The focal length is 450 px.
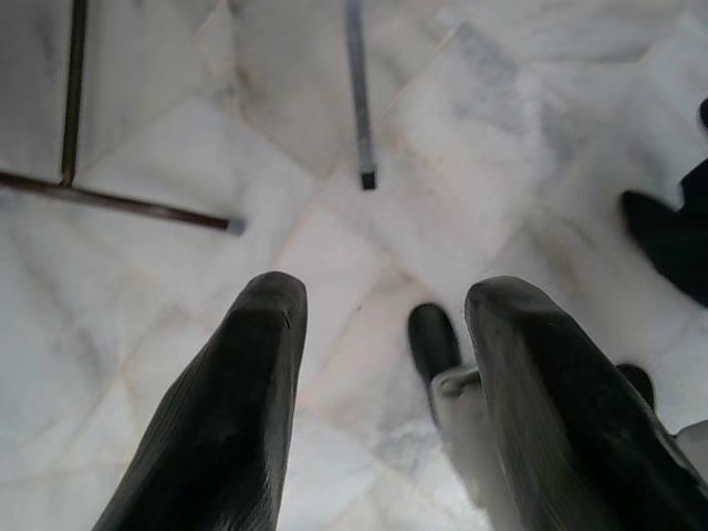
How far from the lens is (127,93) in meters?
0.718

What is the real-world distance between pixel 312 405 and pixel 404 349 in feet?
0.515

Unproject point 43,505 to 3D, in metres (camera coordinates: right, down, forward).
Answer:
(-0.470, 0.358, 0.665)

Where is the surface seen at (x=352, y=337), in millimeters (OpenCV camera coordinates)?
(-8, 106, 652)

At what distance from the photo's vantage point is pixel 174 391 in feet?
0.218

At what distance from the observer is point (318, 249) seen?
2.166 ft

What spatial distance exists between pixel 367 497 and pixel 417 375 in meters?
0.189

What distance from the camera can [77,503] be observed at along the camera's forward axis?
0.663 meters

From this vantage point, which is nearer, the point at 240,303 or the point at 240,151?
the point at 240,303

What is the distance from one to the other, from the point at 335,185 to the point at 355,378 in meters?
0.286

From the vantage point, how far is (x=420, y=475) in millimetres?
638

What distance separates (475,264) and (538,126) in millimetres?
227

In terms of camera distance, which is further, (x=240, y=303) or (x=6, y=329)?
(x=6, y=329)

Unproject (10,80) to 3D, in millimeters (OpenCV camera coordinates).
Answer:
(-617, -330, 789)

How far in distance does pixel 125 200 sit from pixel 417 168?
1.333ft

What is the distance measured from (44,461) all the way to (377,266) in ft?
1.905

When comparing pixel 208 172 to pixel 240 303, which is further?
pixel 208 172

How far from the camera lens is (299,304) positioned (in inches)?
3.46

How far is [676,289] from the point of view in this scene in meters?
0.635

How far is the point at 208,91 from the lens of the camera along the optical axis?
687mm

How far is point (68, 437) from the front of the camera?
668mm
